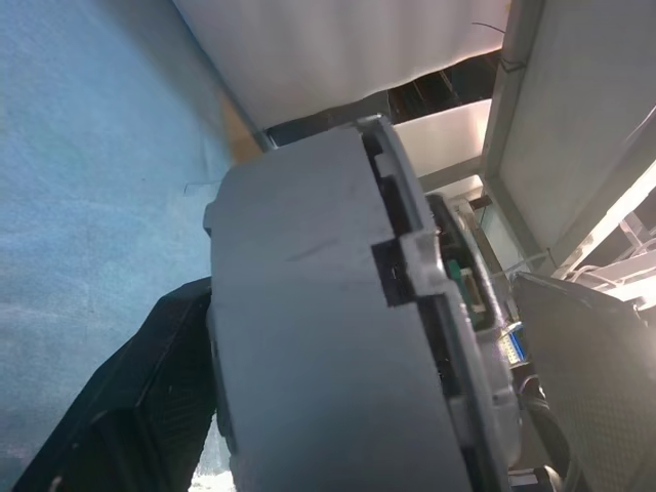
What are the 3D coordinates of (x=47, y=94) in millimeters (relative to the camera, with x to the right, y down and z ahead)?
(-143, -80, 199)

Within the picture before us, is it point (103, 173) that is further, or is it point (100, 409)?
point (103, 173)

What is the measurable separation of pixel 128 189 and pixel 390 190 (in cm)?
21.4

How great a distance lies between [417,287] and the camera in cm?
6.6

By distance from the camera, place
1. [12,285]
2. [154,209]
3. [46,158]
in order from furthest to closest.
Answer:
1. [154,209]
2. [46,158]
3. [12,285]

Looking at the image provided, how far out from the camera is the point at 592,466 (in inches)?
2.73

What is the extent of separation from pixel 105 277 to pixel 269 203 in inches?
5.99

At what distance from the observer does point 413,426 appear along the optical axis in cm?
6.0

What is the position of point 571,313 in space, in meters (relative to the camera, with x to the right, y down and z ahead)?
(0.048, 0.012, 0.078)

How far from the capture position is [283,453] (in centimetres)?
6.2

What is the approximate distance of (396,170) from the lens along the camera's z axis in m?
0.076

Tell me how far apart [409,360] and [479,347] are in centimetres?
1.4

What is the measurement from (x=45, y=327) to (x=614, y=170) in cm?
45.9

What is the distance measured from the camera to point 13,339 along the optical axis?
13.5 centimetres

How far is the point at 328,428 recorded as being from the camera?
6.2 centimetres

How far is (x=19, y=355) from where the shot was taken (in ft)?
0.443

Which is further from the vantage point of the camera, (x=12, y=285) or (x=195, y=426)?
(x=12, y=285)

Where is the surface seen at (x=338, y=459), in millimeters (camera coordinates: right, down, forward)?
(1, 32, 61)

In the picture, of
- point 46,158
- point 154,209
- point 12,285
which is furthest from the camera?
point 154,209

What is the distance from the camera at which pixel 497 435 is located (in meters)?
0.060

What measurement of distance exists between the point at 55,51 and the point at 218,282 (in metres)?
0.231

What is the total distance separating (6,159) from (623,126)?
44.1 cm

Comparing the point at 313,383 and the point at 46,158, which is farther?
the point at 46,158
